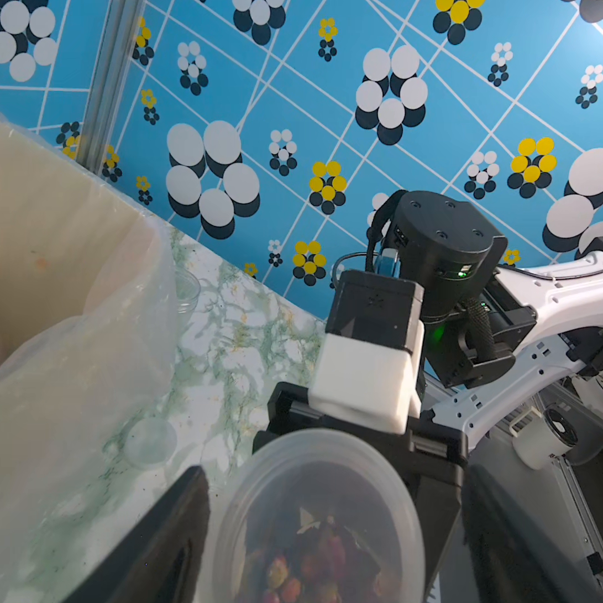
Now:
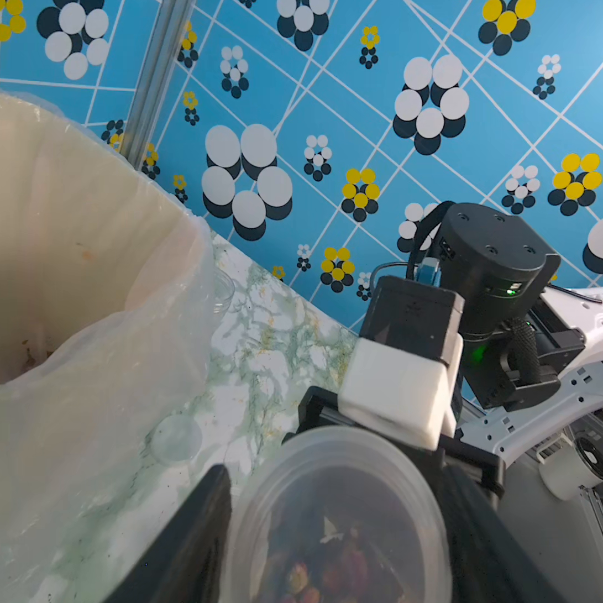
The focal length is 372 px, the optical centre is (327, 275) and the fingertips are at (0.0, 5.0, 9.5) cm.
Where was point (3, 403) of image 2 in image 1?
out of view
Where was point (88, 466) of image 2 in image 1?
[49, 473]
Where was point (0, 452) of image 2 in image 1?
out of view
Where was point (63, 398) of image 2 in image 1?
[15, 406]
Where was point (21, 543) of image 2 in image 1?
out of view
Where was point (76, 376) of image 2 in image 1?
[28, 382]
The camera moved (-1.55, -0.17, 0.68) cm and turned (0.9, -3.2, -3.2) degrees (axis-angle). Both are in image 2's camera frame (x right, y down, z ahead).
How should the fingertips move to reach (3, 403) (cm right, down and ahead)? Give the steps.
In image 1: out of view, so can't triangulate
Depth by eye ≈ 15.4 cm
Right of the camera ≈ -13.5 cm
Down from the camera ≈ 5.0 cm
Offset = (right, down, depth) - fingertips = (-13.5, 5.0, 15.4) - (0.0, 5.0, 9.5) = (-13.5, 0.0, 5.9) cm
Between the fingers? no
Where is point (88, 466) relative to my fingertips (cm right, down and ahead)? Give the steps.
In image 1: (49, 473)
Lens distortion: small
Corrected for the turn = (49, 473) rotated by (-0.9, 3.2, 3.2) degrees = (68, 458)
Shift in x = 68 - 88 = -20 px
Pixels from centre = 68 - 327 = -259 px
Depth = (focal length * move right - pixels from centre * move ahead) / shift = (372 * (-1.55) - (-259) * 0.68) / (-20) = (-576.6 - (-176.12)) / (-20) = -400.48 / (-20) = 20.0 cm
Right of the camera ≈ -12.9 cm
Down from the camera ≈ 9.7 cm
Offset = (right, down, depth) - fingertips = (-12.9, 9.7, 20.0) - (0.0, 5.0, 9.5) = (-12.9, 4.7, 10.5) cm
Between the fingers? no
